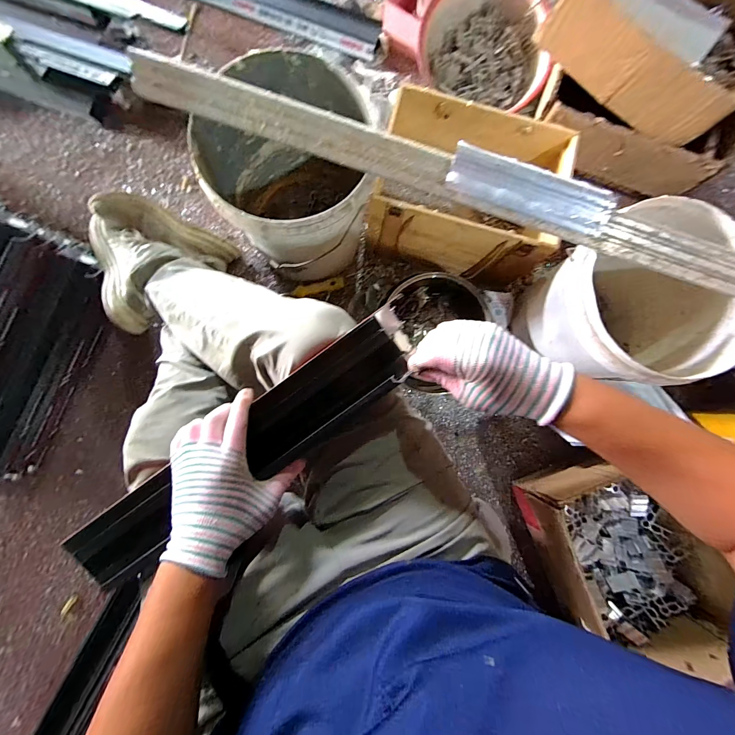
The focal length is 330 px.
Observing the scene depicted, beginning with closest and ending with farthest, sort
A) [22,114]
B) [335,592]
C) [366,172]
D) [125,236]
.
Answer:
1. [335,592]
2. [366,172]
3. [125,236]
4. [22,114]

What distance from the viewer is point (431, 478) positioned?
41.3 centimetres

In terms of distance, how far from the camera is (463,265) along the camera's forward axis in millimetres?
782

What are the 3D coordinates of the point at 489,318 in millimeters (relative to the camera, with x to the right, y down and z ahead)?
(266, -106, 729)

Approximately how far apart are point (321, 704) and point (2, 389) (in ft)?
2.829

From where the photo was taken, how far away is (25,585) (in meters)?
0.763

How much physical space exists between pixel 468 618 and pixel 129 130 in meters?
1.193

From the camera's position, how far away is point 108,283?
2.143 ft

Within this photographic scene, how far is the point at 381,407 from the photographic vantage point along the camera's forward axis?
407 millimetres

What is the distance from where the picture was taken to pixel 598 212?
46.7cm

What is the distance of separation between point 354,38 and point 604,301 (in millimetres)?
942

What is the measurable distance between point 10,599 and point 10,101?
47.24 inches

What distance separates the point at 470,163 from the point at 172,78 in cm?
44.7

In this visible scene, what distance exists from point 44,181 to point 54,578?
951 mm

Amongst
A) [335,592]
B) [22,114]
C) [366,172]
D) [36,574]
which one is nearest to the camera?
[335,592]

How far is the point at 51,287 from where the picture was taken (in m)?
0.718

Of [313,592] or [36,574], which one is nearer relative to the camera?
[313,592]

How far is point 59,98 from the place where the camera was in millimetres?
798

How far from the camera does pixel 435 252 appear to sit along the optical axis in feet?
2.521

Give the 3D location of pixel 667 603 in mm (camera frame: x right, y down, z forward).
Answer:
(648, 508, 719)

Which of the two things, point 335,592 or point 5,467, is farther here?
point 5,467

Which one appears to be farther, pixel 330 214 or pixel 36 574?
pixel 36 574

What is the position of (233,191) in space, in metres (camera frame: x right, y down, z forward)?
(-0.275, -0.359, 0.682)
